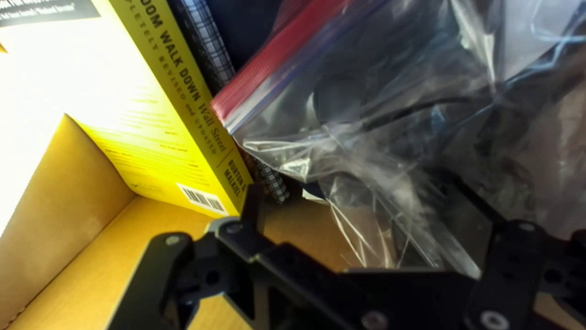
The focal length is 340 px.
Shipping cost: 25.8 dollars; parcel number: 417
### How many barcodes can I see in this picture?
There is one barcode in view.

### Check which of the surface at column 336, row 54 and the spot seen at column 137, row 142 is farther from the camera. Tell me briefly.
I'd go with the spot seen at column 137, row 142.

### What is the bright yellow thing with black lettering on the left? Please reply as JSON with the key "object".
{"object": "book"}

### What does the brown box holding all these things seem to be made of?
Cardboard

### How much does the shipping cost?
The shipping costs 25.8 dollars.

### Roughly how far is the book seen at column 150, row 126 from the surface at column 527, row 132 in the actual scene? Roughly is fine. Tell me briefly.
Close to 23 cm.

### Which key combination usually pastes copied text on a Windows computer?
Ctrl+V

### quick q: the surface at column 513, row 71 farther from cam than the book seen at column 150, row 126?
No

